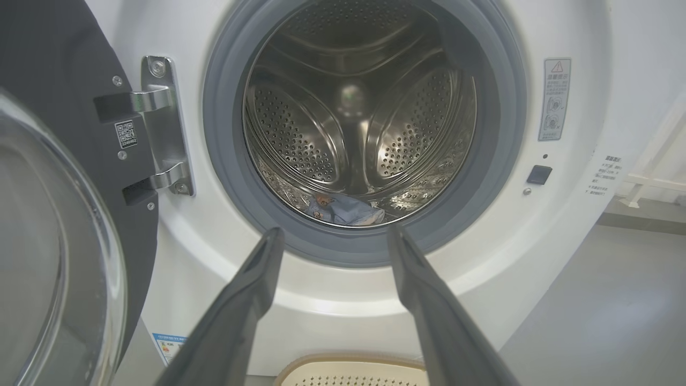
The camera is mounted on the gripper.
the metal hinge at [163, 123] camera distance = 0.251 m
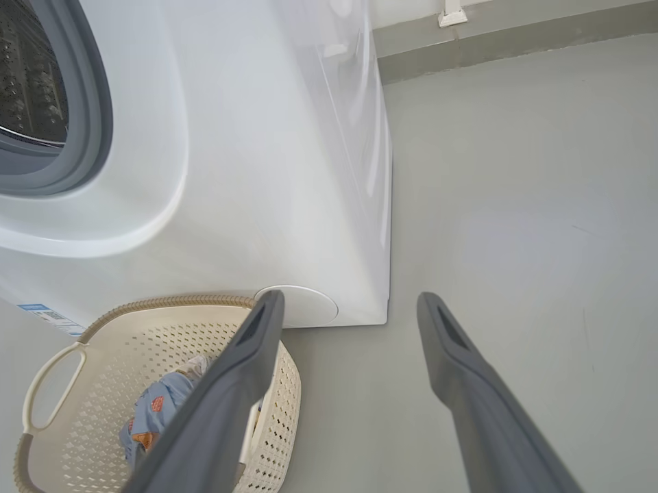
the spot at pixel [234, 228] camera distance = 0.328 m
